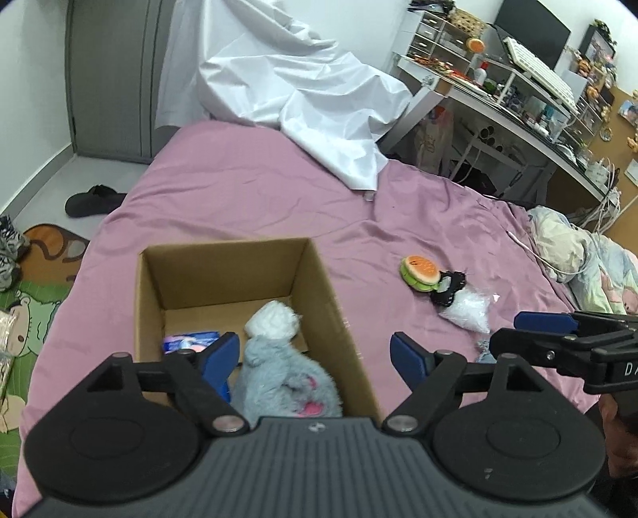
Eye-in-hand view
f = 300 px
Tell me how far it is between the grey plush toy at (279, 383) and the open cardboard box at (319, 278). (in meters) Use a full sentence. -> Between the grey plush toy at (279, 383) and the open cardboard box at (319, 278), the distance is 0.096 meters.
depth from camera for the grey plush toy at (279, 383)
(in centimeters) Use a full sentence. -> Along the camera's viewing axis, the grey plush toy at (279, 383) is 20.7 centimeters out.
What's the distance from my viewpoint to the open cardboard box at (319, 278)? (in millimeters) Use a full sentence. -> The open cardboard box at (319, 278) sits 257 millimeters from the camera.
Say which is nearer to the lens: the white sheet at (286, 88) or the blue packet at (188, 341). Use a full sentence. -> Between the white sheet at (286, 88) and the blue packet at (188, 341), the one closer to the camera is the blue packet.
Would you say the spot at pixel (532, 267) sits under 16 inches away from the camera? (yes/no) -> no
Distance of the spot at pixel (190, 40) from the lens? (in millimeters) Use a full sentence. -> Seen from the camera, the spot at pixel (190, 40) lies at a depth of 500 millimeters.
